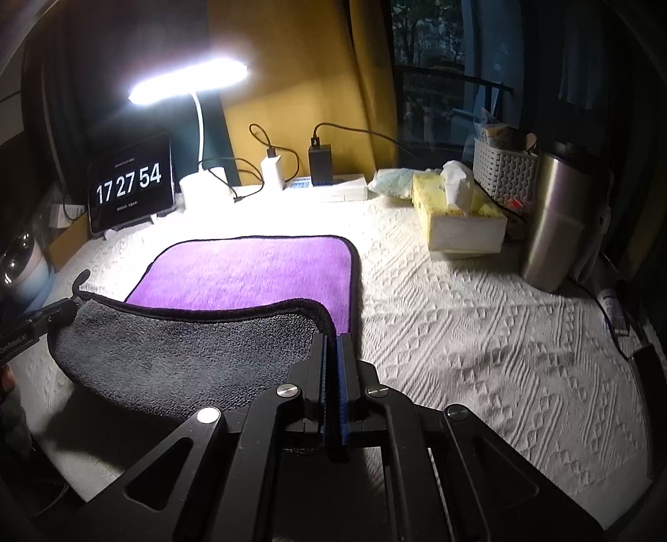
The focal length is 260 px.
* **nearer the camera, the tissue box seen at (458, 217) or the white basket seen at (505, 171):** The tissue box.
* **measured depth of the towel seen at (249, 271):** 296 mm.
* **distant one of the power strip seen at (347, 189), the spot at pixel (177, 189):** The spot at pixel (177, 189).
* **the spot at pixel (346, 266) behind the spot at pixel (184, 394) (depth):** 169 mm.
